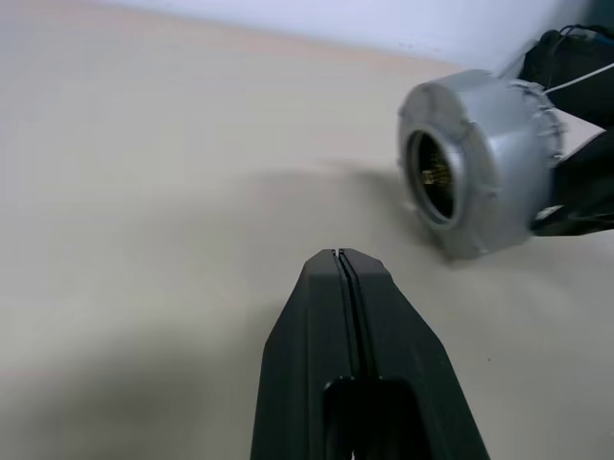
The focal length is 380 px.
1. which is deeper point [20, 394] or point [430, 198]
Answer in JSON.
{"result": "point [430, 198]"}
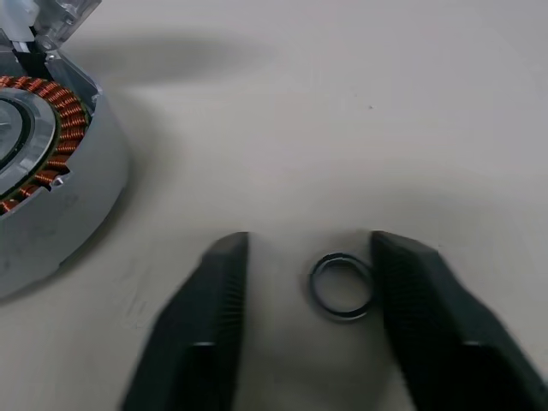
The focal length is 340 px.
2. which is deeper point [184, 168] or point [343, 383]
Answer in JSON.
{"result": "point [184, 168]"}
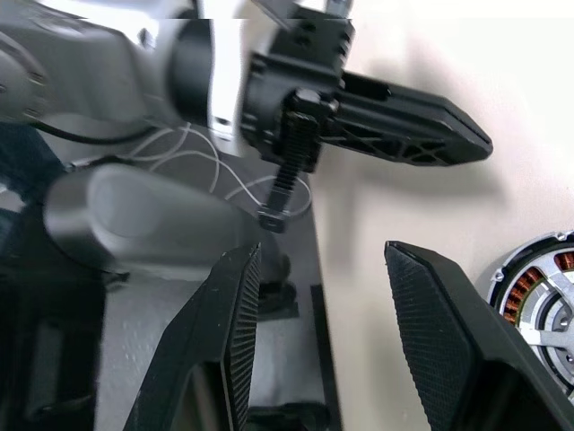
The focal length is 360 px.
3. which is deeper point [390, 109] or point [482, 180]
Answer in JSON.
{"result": "point [482, 180]"}
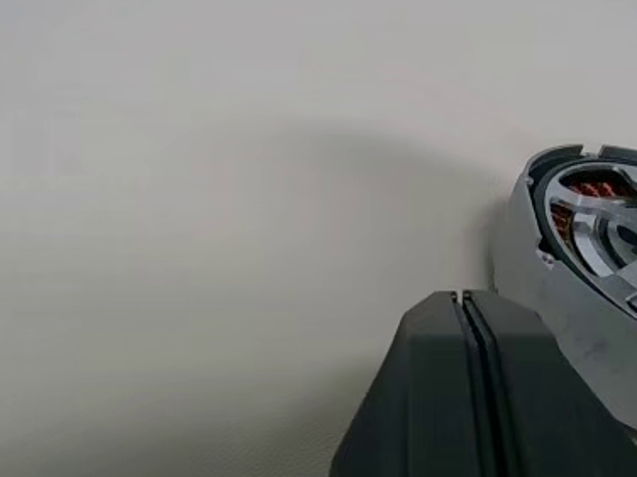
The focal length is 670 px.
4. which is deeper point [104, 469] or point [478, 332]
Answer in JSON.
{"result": "point [104, 469]"}
